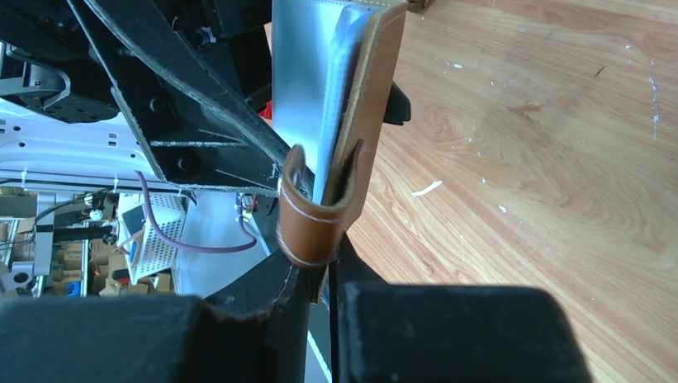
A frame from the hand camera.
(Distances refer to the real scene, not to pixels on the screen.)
The Euclidean distance from the spot at pixel (493, 14) to the spot at pixel (148, 134) measures 261 mm.
The z-distance from the camera to the spot at pixel (148, 134) is 153 mm.
In this image, the depth of the spot at pixel (493, 14) is roughly 273 mm.
